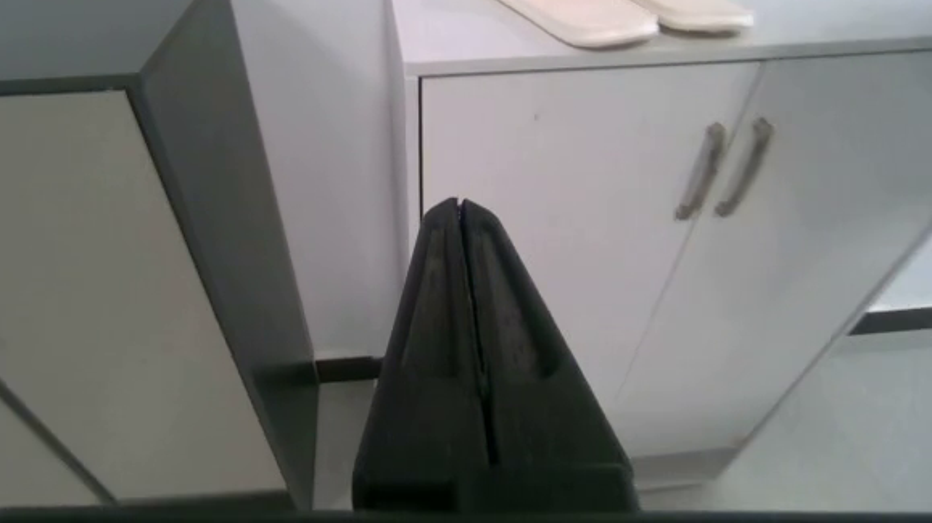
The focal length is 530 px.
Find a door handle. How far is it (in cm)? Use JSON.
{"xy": [763, 129], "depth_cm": 42.7}
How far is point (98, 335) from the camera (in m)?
0.526
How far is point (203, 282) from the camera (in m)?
0.498
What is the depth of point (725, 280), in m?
0.552
